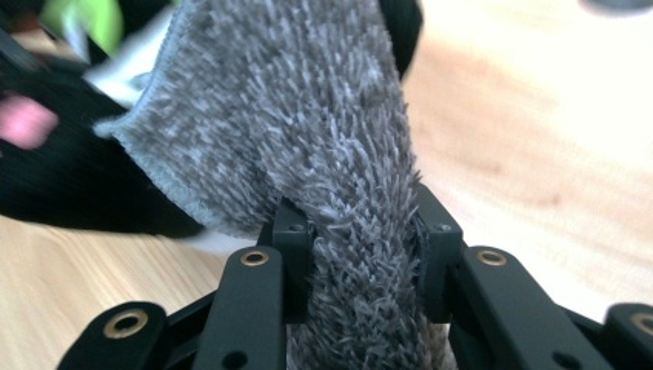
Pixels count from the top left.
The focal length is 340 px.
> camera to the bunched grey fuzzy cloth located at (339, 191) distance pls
Depth: 79 millimetres.
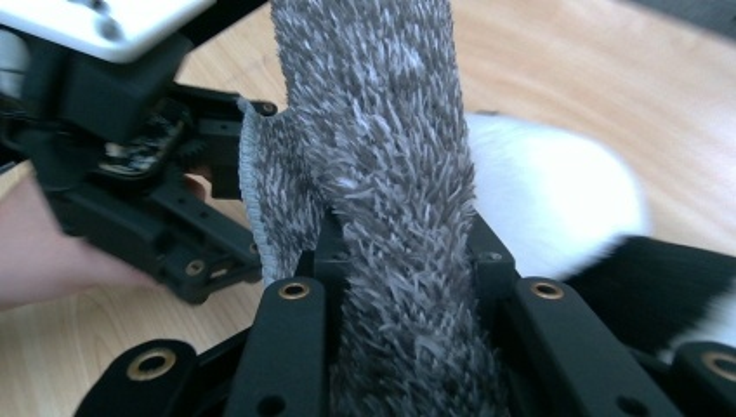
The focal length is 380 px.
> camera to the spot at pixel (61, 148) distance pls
Depth: 132 millimetres.
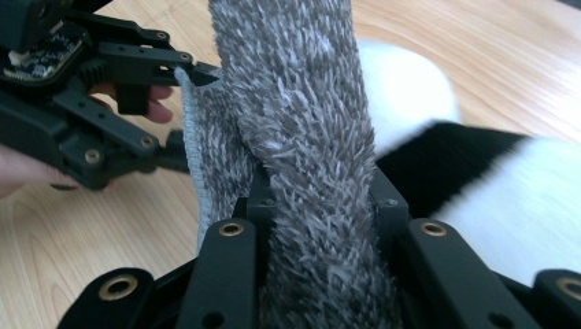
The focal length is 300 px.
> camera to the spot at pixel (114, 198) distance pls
Depth: 243 millimetres.
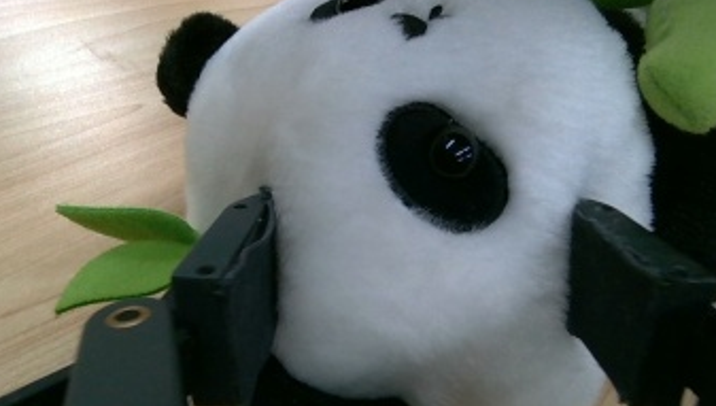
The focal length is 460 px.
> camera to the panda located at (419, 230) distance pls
Depth: 78 millimetres.
